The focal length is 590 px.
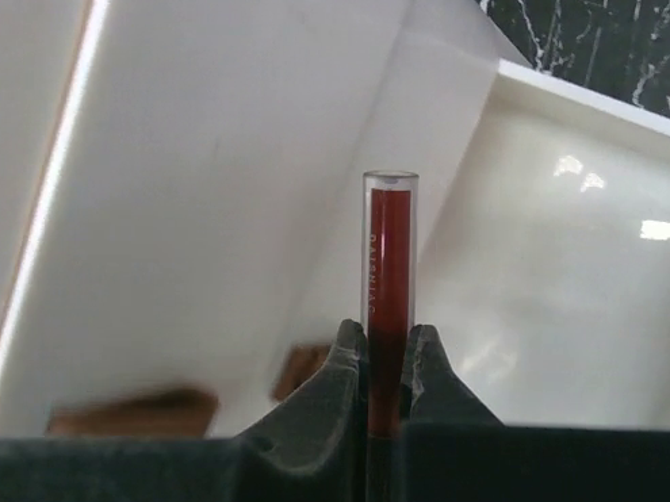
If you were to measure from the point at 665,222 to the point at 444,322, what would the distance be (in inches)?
4.70

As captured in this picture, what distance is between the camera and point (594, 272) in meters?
0.26

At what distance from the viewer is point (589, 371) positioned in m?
0.26

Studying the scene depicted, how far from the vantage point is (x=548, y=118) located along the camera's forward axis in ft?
0.87

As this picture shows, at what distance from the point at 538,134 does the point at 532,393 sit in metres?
0.13

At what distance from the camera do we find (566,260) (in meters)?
0.27

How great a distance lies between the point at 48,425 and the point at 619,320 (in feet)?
0.76

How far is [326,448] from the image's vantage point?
0.07 m

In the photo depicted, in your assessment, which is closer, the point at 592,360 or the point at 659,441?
the point at 659,441

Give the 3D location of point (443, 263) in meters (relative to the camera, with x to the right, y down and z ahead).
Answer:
(0.057, 0.006, 0.306)

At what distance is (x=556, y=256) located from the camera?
27.2 cm

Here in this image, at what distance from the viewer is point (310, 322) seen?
0.18m

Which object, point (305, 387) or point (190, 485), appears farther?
point (305, 387)

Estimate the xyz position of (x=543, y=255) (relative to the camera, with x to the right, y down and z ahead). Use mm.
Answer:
(102, 2, 276)

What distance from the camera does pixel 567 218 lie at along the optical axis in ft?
0.88

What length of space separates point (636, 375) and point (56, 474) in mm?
270

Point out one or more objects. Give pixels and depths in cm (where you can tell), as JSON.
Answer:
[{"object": "box", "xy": [187, 141]}, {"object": "thin red stick", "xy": [390, 248], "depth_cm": 12.8}]

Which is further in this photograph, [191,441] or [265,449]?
[265,449]
